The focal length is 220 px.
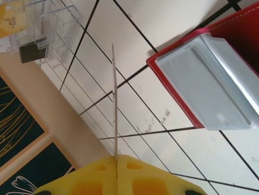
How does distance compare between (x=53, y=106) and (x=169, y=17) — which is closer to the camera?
(x=169, y=17)

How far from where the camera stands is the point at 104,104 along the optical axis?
467 mm

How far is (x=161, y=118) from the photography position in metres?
0.331

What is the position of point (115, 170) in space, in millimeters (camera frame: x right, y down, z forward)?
(-5, 25, 76)

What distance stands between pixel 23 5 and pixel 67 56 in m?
0.158

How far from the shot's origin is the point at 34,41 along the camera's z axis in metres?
0.370

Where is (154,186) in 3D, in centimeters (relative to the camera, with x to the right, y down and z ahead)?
(0.8, 2.9, 7.3)

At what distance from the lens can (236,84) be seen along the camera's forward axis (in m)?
0.186

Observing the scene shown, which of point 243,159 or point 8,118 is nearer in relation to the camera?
point 243,159

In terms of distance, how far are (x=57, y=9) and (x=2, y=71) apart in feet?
1.580

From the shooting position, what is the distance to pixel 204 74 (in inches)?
7.95

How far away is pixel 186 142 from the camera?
324 mm

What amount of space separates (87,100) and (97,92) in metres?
0.098

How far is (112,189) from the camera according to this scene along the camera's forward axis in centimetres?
6.5

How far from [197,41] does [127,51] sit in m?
0.115

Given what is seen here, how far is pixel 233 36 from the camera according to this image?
0.168 m

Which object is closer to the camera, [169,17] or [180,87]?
[169,17]
